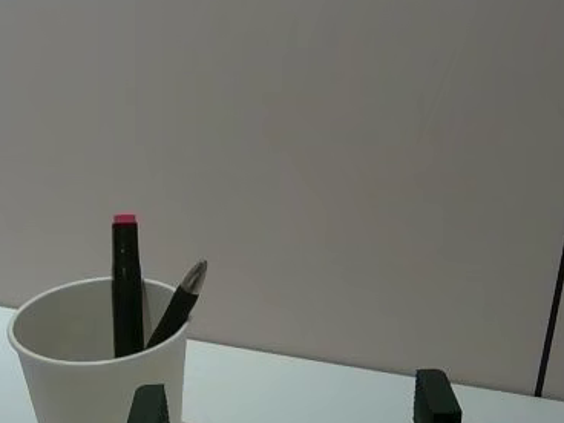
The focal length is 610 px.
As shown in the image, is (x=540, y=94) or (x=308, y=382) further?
(x=308, y=382)

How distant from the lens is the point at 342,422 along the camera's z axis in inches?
15.51

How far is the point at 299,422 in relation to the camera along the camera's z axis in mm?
396

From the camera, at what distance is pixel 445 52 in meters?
0.362

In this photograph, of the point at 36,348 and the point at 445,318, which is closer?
the point at 36,348

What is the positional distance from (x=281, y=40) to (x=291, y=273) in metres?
0.165

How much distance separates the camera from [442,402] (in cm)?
14.9

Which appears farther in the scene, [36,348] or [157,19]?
[157,19]

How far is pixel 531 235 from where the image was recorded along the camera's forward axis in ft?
1.258

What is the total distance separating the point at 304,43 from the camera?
1.261ft

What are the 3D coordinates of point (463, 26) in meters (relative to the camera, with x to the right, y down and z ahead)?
(0.106, -0.108, 0.354)

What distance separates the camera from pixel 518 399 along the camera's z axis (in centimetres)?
41.6

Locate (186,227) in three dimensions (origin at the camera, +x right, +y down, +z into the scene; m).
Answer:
(-0.072, 0.012, 0.456)

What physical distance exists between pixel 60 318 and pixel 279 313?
0.179 metres

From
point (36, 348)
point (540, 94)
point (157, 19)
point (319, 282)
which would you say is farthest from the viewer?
point (319, 282)

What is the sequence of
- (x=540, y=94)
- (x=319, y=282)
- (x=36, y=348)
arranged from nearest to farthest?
(x=36, y=348)
(x=540, y=94)
(x=319, y=282)

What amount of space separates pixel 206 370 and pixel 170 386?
159 millimetres

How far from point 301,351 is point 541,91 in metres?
0.250

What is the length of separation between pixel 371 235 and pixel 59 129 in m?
0.248

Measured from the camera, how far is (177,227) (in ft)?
1.504

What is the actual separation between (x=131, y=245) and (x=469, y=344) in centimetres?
24.5

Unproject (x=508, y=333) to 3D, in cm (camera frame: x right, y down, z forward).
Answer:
(15.4, 8.3, 41.0)

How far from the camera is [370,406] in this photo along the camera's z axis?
1.343 feet
